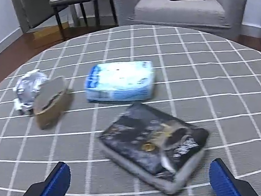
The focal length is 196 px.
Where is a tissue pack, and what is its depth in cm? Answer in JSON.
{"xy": [121, 80], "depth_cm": 21.5}
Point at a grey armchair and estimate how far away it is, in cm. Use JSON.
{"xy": [180, 10], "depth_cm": 89.9}
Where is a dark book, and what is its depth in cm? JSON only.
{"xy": [155, 144], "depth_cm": 14.3}
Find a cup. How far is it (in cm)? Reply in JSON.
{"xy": [51, 99], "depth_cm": 19.8}
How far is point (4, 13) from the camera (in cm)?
166.2
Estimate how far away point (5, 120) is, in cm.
21.2
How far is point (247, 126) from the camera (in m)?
0.174
